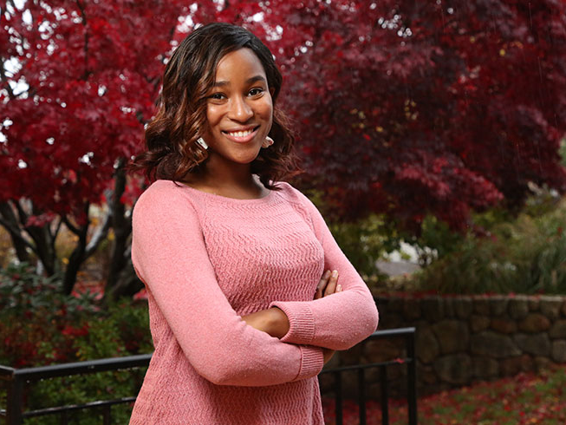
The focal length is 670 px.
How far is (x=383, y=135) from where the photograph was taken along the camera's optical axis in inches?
216

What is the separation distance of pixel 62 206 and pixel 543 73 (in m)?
4.05

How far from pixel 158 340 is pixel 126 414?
3041mm

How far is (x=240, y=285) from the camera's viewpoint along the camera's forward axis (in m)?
1.55

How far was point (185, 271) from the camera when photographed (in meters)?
1.47

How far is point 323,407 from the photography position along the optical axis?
24.0ft

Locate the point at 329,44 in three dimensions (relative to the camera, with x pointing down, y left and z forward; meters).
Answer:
(-1.25, -0.35, 5.02)

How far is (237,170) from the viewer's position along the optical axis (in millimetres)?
1752

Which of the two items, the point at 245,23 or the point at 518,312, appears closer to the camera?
the point at 245,23

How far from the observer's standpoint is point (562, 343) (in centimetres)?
733

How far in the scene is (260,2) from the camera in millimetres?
4750

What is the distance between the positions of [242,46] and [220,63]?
0.07 meters

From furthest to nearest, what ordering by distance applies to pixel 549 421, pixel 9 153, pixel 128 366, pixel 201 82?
pixel 549 421
pixel 9 153
pixel 128 366
pixel 201 82

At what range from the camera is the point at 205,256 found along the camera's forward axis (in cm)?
150

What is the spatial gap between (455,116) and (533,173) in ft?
4.44

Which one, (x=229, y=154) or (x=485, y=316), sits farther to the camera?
(x=485, y=316)

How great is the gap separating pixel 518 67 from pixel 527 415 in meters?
3.16

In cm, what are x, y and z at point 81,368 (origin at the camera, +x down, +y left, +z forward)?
(51, 66, 225)

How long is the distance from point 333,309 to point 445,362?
6.56 metres

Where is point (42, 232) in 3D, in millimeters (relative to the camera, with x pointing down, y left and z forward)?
(185, 2281, 6436)

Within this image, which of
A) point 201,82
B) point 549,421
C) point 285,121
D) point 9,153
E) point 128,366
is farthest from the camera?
point 549,421

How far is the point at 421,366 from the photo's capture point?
25.8 feet

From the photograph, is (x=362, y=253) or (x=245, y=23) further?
(x=362, y=253)
